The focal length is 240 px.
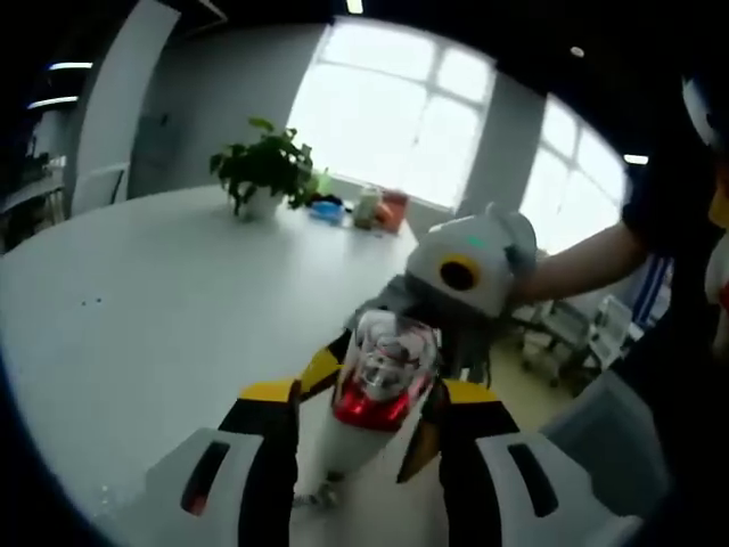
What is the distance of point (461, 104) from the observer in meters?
1.799

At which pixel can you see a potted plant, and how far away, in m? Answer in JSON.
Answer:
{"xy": [268, 171], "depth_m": 0.633}

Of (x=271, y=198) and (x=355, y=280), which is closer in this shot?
(x=355, y=280)

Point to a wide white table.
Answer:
(148, 295)

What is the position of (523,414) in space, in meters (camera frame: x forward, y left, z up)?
(1.243, -1.088, -1.008)

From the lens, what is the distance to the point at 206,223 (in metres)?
0.581

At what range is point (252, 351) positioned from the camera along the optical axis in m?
0.262

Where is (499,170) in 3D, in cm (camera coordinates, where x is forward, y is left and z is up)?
(198.7, -127.2, 100.2)

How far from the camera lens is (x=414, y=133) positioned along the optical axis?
1.962 m

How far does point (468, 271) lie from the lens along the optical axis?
141 millimetres

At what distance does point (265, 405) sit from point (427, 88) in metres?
2.533

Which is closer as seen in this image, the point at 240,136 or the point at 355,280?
the point at 355,280

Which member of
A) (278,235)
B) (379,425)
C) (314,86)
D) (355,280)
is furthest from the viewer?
(314,86)

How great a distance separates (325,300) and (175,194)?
0.944 metres

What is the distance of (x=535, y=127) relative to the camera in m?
1.749

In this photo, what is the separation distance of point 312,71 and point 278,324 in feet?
8.217

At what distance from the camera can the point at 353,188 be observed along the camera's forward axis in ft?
7.053

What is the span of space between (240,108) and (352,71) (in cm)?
118.2

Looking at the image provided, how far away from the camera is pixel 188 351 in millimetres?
216
